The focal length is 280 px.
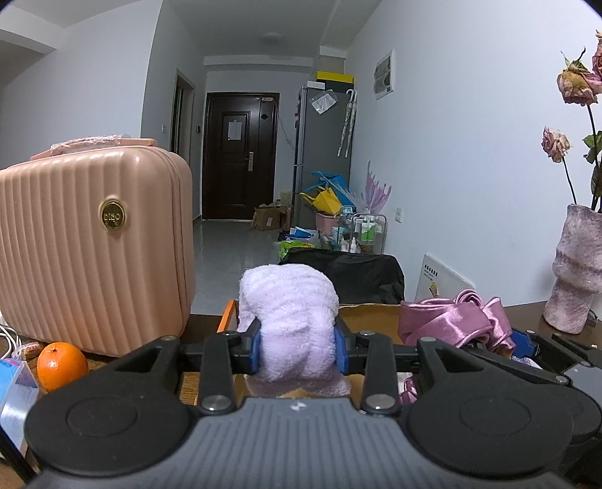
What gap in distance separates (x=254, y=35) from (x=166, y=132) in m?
1.74

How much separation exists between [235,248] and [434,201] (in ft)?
7.86

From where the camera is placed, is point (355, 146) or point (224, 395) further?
point (355, 146)

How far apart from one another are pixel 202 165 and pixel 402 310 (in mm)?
4571

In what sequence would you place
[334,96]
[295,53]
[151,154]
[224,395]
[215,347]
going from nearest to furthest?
[224,395] < [215,347] < [151,154] < [334,96] < [295,53]

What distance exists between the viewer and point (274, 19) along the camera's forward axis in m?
2.38

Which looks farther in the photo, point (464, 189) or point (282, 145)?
point (282, 145)

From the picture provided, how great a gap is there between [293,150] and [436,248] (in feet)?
11.66

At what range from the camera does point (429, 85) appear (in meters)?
1.20

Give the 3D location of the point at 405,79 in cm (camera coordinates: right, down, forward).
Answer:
(67.5, -110.8, 146.9)

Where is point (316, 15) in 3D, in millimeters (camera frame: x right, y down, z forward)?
(186, -2548, 2237)

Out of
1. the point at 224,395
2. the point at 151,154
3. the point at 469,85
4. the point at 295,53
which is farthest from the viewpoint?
the point at 295,53

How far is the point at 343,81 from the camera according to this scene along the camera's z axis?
8.305ft

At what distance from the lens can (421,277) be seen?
4.387 ft

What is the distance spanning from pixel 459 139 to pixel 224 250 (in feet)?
8.74

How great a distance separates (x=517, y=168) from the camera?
2.317 feet

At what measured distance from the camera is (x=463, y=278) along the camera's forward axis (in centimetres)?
101.8

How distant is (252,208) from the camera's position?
4.54m

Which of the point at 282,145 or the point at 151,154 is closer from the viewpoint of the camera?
the point at 151,154

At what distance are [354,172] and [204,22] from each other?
254.1 centimetres

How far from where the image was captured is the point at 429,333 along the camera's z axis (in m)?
0.15

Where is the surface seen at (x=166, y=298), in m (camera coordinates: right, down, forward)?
(-0.133, 0.046, 0.257)

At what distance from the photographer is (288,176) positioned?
4453 mm
